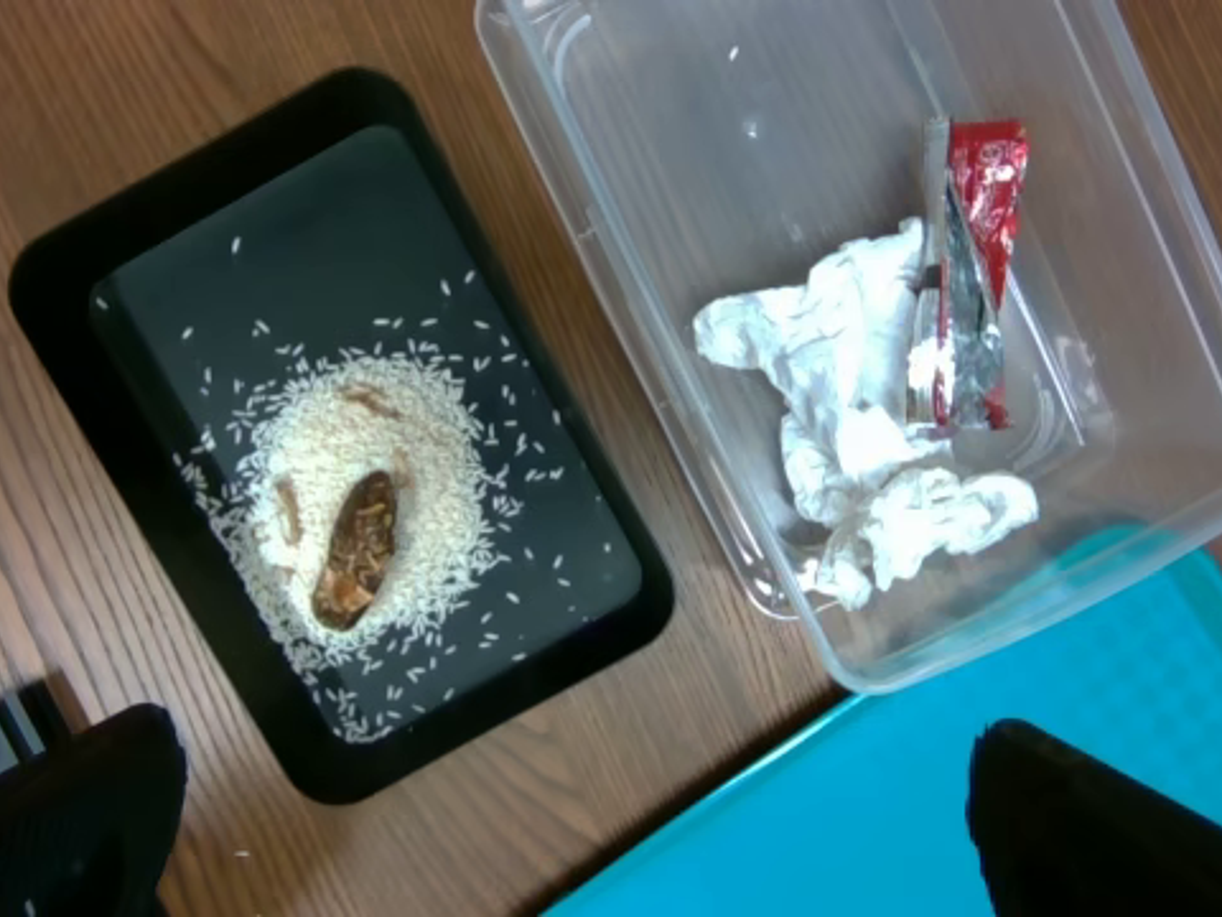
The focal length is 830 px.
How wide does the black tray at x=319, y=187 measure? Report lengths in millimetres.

Somewhere near 190 millimetres.

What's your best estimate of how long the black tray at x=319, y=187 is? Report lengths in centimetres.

That's around 28.1 centimetres.

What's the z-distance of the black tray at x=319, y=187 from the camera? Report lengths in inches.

It's 14.5 inches away.

